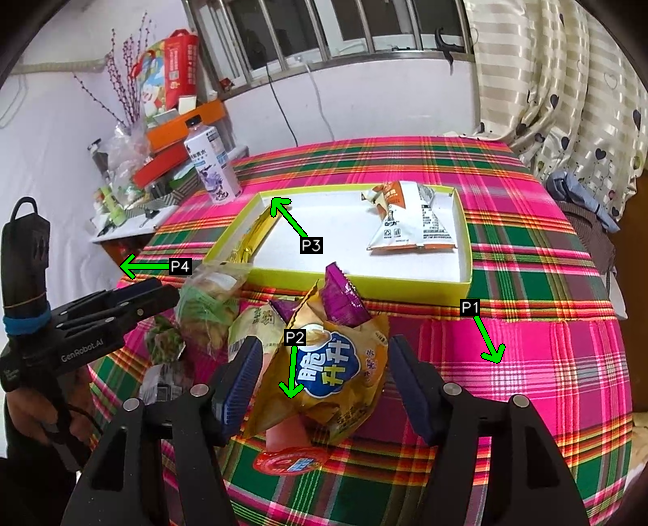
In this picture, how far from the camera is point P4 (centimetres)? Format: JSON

{"result_cm": 92.7}

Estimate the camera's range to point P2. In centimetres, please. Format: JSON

{"result_cm": 11.8}

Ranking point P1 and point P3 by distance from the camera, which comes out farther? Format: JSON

{"result": "point P3"}

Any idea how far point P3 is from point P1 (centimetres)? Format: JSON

{"result_cm": 34.3}

